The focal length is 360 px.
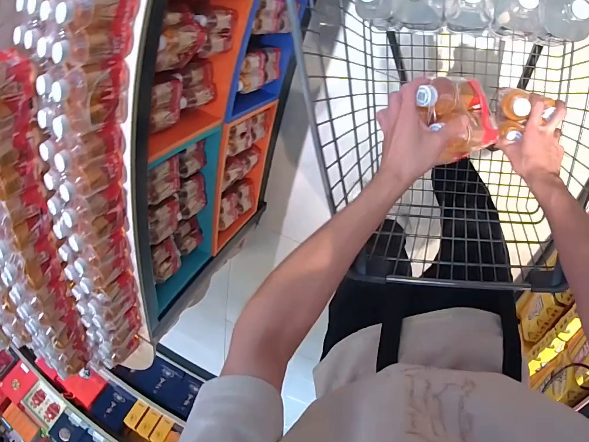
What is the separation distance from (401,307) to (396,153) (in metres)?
0.269

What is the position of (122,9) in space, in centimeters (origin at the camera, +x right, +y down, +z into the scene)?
(-28.4, -30.2, 43.6)

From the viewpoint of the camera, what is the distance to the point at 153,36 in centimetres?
50.1

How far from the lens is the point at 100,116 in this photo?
0.508 metres

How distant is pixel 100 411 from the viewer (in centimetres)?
203.6

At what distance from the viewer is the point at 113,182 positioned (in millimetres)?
627

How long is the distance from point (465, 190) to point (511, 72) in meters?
0.471

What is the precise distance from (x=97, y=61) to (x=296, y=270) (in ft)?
1.408

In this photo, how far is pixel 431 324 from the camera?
486 millimetres

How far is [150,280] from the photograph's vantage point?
86.4 cm

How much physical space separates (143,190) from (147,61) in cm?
26.2

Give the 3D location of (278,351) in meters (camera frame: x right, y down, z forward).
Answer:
(-0.021, 0.135, 0.363)

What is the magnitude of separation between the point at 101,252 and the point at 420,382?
63.9 centimetres

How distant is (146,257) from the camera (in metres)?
0.806

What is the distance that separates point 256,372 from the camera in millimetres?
355

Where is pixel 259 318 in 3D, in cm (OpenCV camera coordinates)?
(-4.0, 10.1, 36.6)

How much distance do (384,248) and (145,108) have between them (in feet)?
2.278

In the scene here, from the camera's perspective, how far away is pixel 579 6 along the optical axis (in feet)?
1.018
